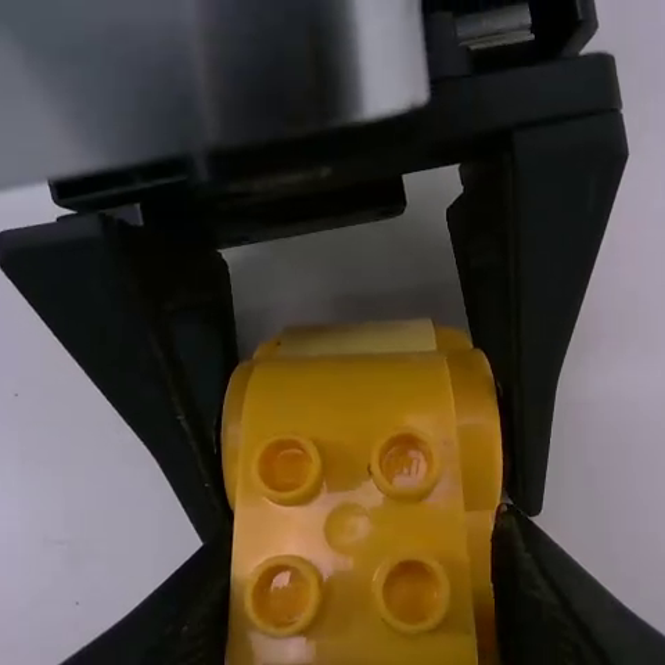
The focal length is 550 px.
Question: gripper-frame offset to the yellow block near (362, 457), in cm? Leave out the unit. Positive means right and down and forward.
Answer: [-0.2, -2.4, -0.8]

